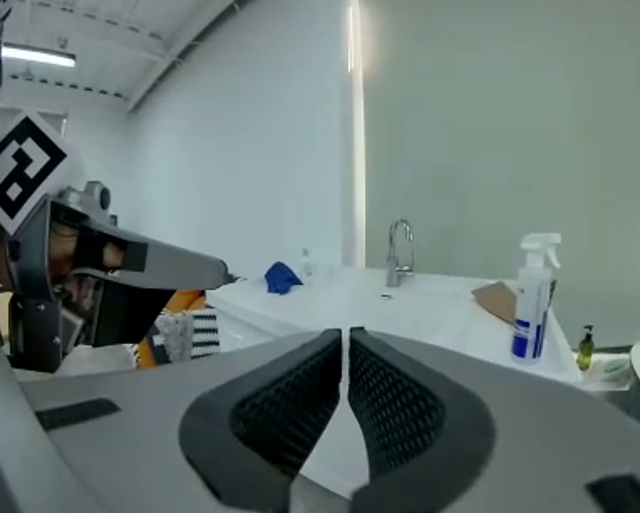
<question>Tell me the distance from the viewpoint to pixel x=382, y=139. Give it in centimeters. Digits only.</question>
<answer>110.0</answer>
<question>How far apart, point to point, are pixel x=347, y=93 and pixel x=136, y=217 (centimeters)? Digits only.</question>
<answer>341.8</answer>
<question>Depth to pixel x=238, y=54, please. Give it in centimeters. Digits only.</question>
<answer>145.9</answer>
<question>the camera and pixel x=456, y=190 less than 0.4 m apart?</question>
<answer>no</answer>
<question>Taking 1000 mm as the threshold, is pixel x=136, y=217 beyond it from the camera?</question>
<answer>yes</answer>
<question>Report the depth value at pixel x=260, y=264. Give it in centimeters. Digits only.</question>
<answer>151.4</answer>
